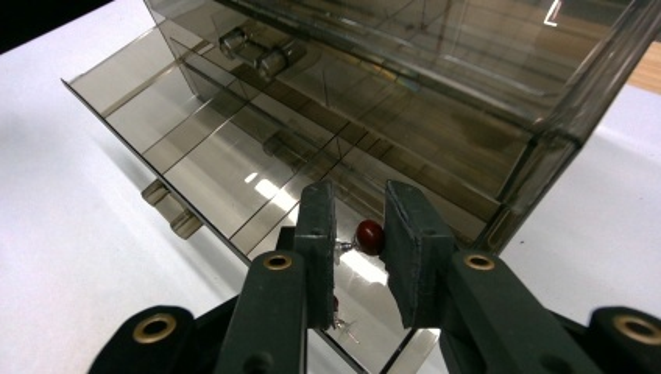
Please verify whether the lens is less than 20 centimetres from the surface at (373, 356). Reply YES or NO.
YES
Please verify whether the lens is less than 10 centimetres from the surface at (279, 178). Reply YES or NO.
NO
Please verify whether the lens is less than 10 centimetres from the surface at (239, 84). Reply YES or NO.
NO
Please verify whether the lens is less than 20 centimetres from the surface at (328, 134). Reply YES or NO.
YES
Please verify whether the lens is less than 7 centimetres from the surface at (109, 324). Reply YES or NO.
NO
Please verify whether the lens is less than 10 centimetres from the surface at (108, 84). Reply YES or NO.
NO
